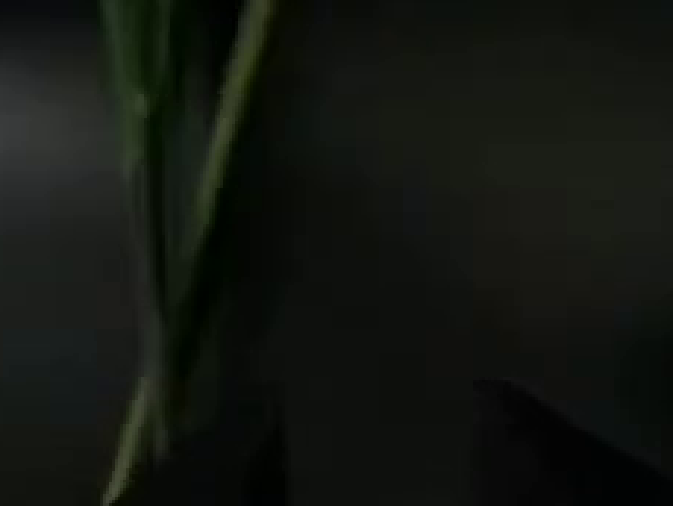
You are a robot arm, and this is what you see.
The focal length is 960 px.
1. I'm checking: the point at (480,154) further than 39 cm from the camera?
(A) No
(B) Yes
(A)
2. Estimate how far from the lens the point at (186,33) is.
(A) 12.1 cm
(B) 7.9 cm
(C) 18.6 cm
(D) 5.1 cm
(C)
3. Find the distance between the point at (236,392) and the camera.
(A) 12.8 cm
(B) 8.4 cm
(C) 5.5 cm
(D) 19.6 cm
(D)
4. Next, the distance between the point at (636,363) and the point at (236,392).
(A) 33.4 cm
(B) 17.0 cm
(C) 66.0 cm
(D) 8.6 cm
(D)
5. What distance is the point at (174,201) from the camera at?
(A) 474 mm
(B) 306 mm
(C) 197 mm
(C)
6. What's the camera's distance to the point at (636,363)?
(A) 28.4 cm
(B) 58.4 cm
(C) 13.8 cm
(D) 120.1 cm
(C)
